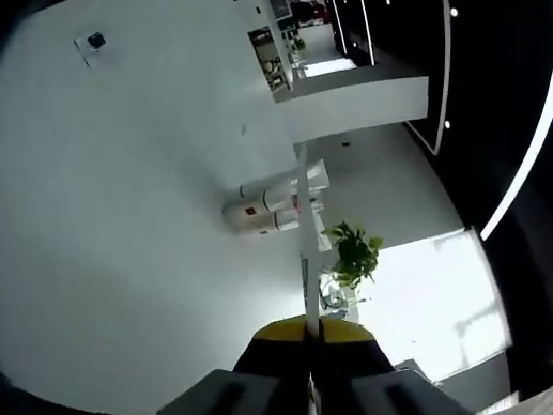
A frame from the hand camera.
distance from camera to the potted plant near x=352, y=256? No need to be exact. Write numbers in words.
one hundred fifteen centimetres
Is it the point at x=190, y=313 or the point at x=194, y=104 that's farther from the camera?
the point at x=194, y=104
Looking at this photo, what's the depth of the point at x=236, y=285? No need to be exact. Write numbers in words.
thirty-seven centimetres
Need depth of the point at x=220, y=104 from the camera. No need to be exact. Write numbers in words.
forty-six centimetres
